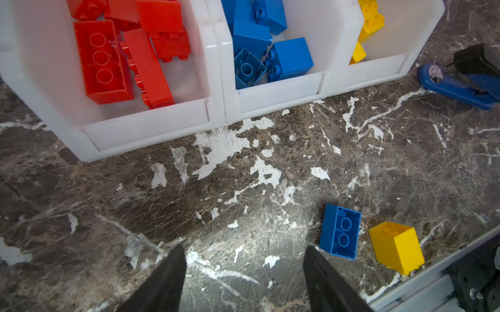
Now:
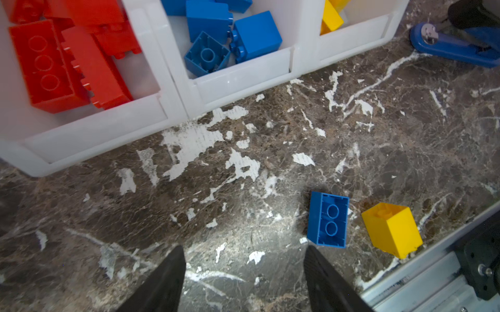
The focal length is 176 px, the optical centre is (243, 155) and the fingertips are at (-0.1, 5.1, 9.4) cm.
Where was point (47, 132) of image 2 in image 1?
[103, 122]
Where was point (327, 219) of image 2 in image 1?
[340, 231]
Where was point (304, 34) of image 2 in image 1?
[336, 62]
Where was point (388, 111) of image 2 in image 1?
[397, 138]
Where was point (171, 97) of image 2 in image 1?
[217, 103]
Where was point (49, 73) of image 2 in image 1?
[105, 68]
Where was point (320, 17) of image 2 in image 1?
[352, 49]
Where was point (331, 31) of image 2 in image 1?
[357, 62]
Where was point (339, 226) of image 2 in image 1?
[351, 238]
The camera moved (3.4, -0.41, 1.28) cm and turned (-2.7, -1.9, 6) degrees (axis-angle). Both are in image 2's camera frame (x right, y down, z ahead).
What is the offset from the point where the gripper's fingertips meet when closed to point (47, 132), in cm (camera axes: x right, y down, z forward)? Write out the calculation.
Same point in image 1: (103, 122)
Lens distortion: small
Without the rotation = (103, 122) rotated by (2.7, 1.9, -6) degrees = (108, 129)
Disparity in x = 108 − 47 = 61 px
Pixels from centre = 108 − 243 = -135 px
Depth = (focal length × move right − pixels from centre × move ahead) / disparity = (176 × 3.4 − (-135) × 1.28) / 61 = (598.4 − (-172.8)) / 61 = 771.2 / 61 = 12.6 cm
Right of the camera = (x − centre x) × depth / focal length = (47 − 243) × 12.6 / 176 = -14.0 cm
Down from the camera = (y − centre y) × depth / focal length = (132 − 155) × 12.6 / 176 = -1.6 cm
From the fingertips = (right, down, depth) − fingertips = (-14.0, -1.6, 12.6) − (-0.1, 5.1, 9.4) = (-13.9, -6.7, 3.2) cm
If I closed now, would that point be between the fingertips? no
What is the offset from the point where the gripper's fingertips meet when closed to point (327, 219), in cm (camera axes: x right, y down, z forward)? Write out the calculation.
Same point in image 1: (340, 231)
Lens distortion: small
Without the rotation = (340, 231) rotated by (2.7, 1.9, -6) degrees = (353, 212)
Disparity in x = 353 − 327 = 26 px
Pixels from centre = 353 − 243 = 110 px
Depth = (focal length × move right − pixels from centre × move ahead) / disparity = (176 × 3.4 − 110 × 1.28) / 26 = (598.4 − 140.8) / 26 = 457.6 / 26 = 17.6 cm
Right of the camera ≈ 8.4 cm
Down from the camera ≈ 6.0 cm
From the fingertips = (right, down, depth) − fingertips = (8.4, 6.0, 17.6) − (-0.1, 5.1, 9.4) = (8.5, 0.9, 8.2) cm
If I closed now, would that point be between the fingertips? no
